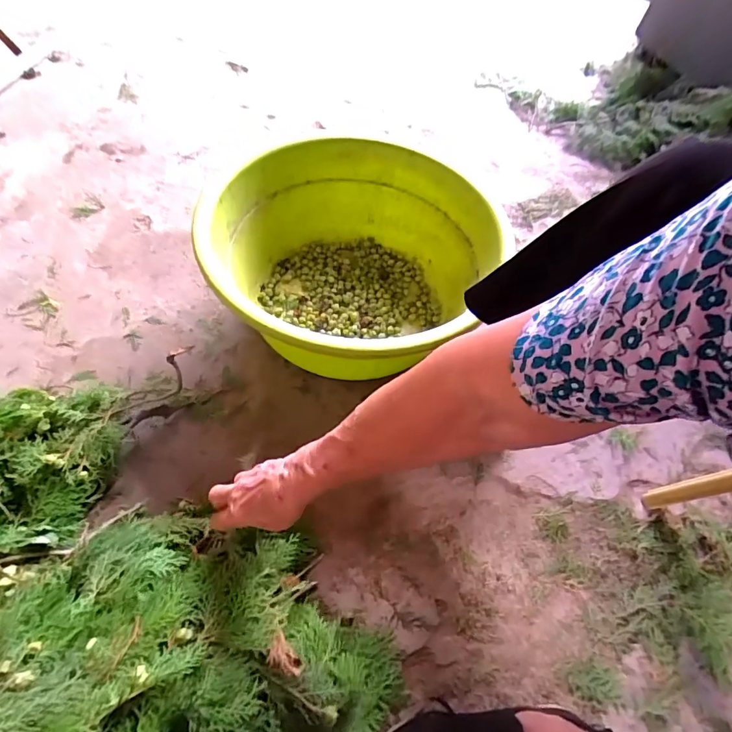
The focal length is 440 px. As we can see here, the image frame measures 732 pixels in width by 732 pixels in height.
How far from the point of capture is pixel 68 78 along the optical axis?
1137 millimetres

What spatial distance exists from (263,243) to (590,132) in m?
0.93

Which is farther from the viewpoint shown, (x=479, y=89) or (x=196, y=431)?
(x=479, y=89)

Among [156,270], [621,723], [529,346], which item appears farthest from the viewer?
[156,270]

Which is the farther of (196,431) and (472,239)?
(472,239)

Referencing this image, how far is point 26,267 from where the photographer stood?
0.77 metres

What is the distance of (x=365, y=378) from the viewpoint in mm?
687

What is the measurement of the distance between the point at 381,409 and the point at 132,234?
2.433 ft

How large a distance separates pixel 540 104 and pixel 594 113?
144 mm

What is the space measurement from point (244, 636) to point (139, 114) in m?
1.18

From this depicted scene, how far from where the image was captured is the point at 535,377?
24.8 centimetres

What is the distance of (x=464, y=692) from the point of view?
51.2 centimetres

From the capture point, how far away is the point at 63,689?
1.195 feet

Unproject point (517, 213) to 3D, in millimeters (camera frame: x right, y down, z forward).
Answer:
(339, -342, 979)

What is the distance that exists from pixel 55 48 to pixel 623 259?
1.58 meters

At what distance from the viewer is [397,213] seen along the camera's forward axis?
82.0 centimetres

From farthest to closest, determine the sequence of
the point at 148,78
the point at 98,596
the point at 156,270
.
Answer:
the point at 148,78 → the point at 156,270 → the point at 98,596

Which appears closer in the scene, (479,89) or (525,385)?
(525,385)

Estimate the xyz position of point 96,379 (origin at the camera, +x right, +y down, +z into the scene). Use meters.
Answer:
(-0.411, 0.020, 0.668)

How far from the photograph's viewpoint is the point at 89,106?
1059 mm

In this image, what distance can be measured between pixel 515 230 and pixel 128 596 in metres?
0.92

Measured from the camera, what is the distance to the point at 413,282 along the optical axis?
2.718 feet

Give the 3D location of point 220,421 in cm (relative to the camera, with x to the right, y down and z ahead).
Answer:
(-21.2, 8.1, 64.0)
